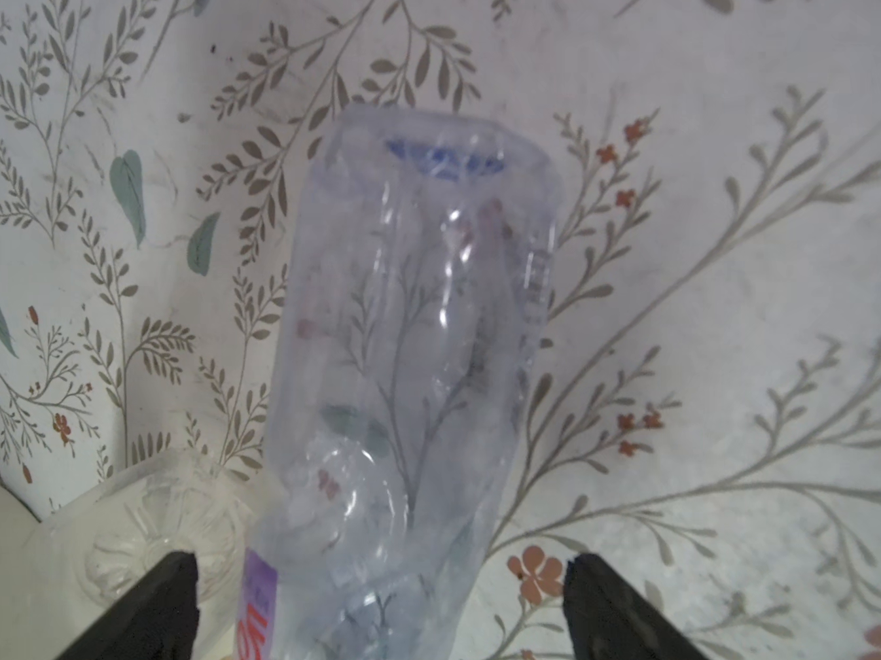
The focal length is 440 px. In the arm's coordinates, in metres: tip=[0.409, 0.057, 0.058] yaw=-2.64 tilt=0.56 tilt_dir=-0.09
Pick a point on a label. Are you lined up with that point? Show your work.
Label: at (255, 621)
Going straight down, the gripper lands at: (445, 487)
Offset right in the picture ≈ -0.025 m
Offset up in the picture ≈ -0.010 m
Picture right, in the arm's axes = (cos(yaw), sin(yaw)) = (cos(-2.64), sin(-2.64)) = (-0.877, -0.481)
Picture up, in the arm's axes = (-sin(yaw), cos(yaw)) = (0.481, -0.877)
Move = offset right × picture right + offset up × picture up = -0.025 × (-0.877, -0.481) + (-0.010) × (0.481, -0.877) = (0.017, 0.021) m
Target = tip + move = (0.409, 0.057) + (0.017, 0.021) = (0.426, 0.078) m
Distance to move = √(0.017² + 0.021²) = 0.027 m
Lined up (within 0.02 m)? 0.027 ≥ 0.02, so no
